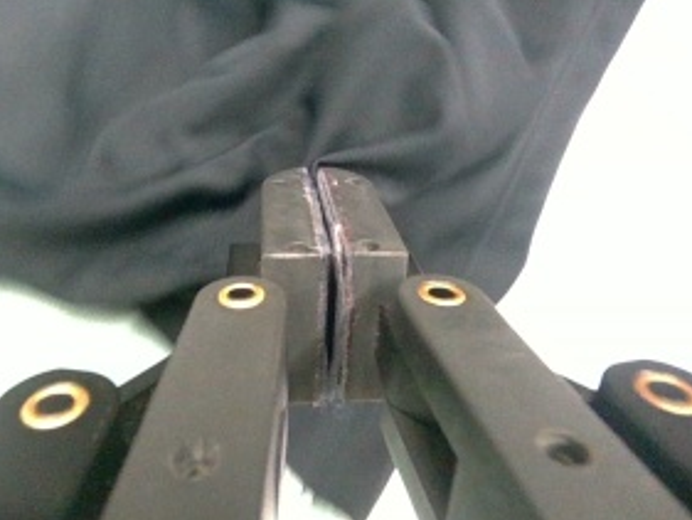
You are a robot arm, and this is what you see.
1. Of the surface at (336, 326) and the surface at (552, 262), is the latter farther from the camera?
yes
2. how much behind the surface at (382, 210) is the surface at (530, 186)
2.4 inches
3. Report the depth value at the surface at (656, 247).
7.0 inches
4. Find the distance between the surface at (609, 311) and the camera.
6.6 inches
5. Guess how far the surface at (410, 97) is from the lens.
5.8 inches
